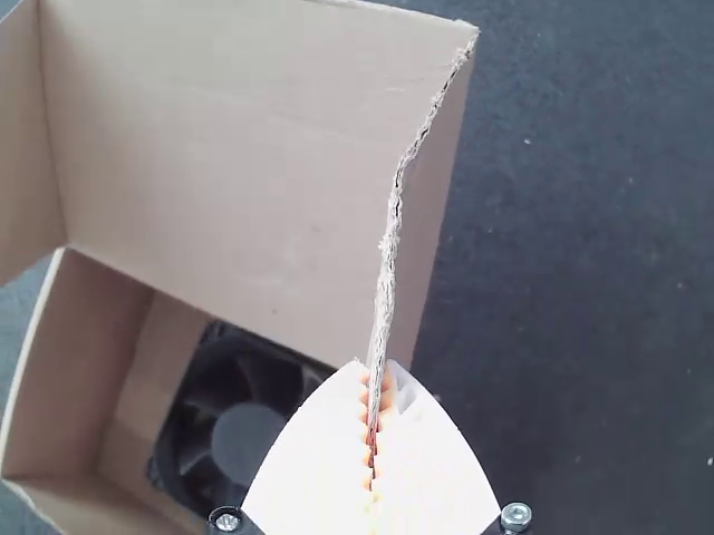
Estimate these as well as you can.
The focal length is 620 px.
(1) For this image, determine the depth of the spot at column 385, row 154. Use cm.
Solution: 20.1 centimetres
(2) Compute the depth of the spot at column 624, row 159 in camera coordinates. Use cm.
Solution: 29.9 centimetres
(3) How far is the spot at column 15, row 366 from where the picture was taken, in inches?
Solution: 13.6 inches
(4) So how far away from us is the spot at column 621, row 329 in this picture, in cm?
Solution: 28.2 centimetres
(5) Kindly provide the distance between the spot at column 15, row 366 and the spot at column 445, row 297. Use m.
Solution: 0.282 metres
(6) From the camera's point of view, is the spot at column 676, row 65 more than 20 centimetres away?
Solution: Yes
